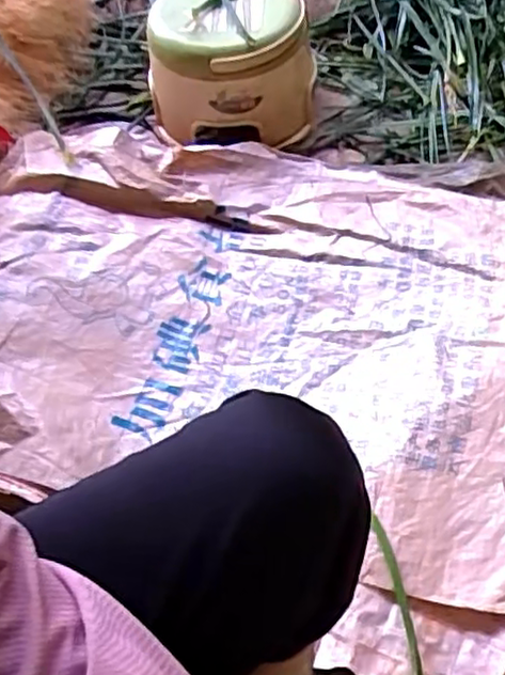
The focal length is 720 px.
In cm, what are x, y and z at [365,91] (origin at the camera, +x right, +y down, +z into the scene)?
(19.8, -43.2, 122.2)

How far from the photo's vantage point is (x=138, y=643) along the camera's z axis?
39.2cm

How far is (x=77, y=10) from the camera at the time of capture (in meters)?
1.378

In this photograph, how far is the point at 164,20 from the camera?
3.616 ft

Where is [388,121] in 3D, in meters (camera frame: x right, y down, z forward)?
(0.227, -0.362, 1.167)

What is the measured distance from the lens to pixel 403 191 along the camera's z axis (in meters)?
0.995

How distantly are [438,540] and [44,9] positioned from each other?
1072mm

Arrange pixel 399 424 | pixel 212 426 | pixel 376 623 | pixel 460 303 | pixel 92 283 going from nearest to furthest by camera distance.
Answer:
pixel 212 426 < pixel 376 623 < pixel 399 424 < pixel 460 303 < pixel 92 283

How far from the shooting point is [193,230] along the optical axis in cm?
102.4

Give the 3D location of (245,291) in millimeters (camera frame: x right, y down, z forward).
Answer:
(-10, -63, 967)

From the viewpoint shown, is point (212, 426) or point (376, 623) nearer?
point (212, 426)

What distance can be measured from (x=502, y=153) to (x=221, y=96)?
1.472ft

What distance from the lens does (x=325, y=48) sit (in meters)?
1.293

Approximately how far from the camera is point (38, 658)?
365mm

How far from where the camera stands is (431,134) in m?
1.139

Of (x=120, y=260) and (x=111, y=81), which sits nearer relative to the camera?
(x=120, y=260)

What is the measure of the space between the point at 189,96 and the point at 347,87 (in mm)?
323

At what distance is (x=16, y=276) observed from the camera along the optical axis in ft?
3.154

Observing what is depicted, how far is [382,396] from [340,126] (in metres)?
0.548

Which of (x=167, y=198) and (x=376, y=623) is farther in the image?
(x=167, y=198)

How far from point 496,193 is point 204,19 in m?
0.497

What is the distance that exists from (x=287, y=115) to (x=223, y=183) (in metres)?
0.172

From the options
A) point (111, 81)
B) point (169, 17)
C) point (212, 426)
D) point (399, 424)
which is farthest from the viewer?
point (111, 81)
